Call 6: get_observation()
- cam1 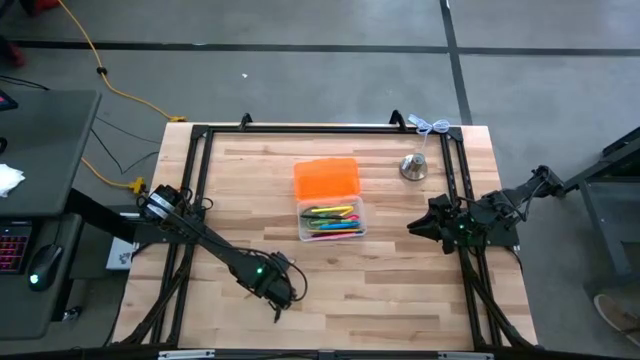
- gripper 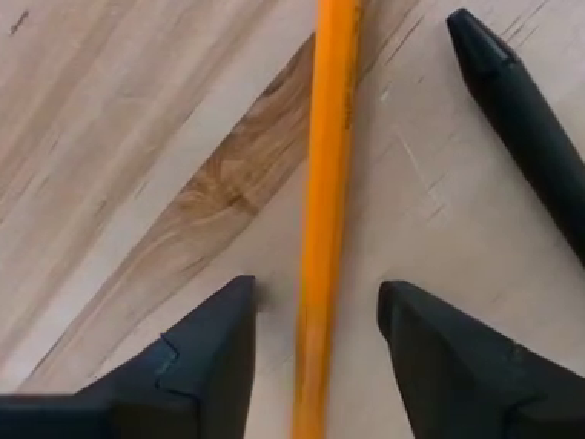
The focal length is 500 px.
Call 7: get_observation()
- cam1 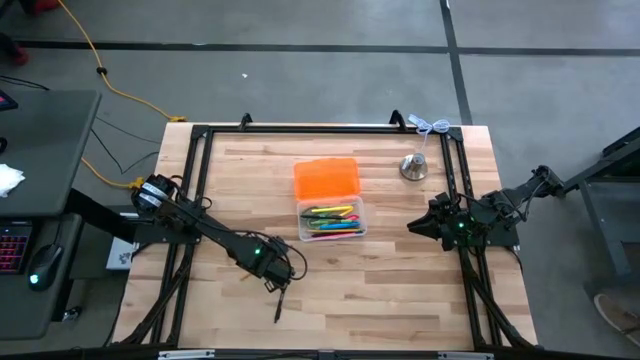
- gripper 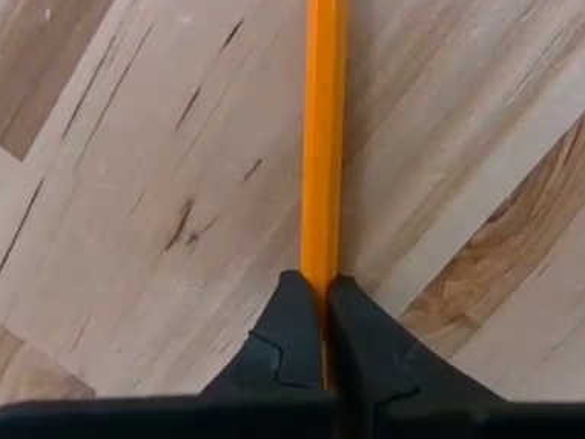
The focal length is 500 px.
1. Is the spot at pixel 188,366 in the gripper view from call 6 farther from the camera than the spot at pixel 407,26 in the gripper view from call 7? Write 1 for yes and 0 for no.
0
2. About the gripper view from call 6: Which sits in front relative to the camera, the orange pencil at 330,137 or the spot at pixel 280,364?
the orange pencil at 330,137
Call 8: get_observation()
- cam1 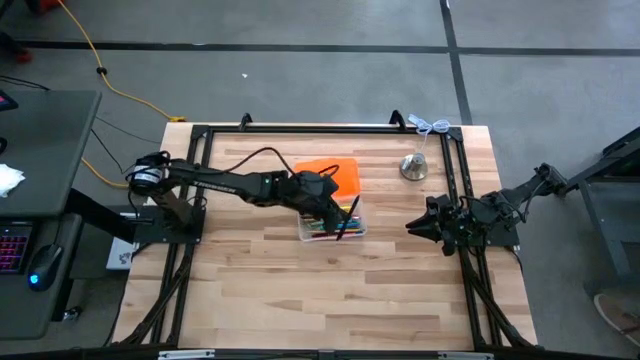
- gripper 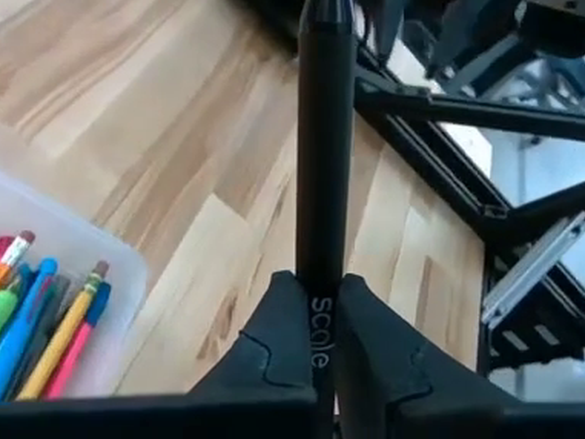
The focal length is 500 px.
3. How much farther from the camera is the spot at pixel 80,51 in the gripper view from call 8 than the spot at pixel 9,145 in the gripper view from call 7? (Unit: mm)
220 millimetres
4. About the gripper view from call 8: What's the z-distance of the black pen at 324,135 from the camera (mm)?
86 millimetres
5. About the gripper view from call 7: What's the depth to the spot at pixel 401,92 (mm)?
92 millimetres
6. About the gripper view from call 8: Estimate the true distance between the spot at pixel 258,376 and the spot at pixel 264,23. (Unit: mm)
447 millimetres
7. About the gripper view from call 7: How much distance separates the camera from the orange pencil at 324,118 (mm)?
91 millimetres
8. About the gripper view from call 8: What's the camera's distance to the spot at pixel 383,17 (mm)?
244 millimetres
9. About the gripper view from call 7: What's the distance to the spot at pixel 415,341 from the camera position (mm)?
75 millimetres
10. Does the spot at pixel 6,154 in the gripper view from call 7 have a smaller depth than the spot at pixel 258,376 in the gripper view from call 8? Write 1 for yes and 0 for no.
0
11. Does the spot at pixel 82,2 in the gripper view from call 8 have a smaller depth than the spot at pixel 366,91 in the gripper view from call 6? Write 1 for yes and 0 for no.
0
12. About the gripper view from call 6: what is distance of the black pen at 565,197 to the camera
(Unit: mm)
94 millimetres
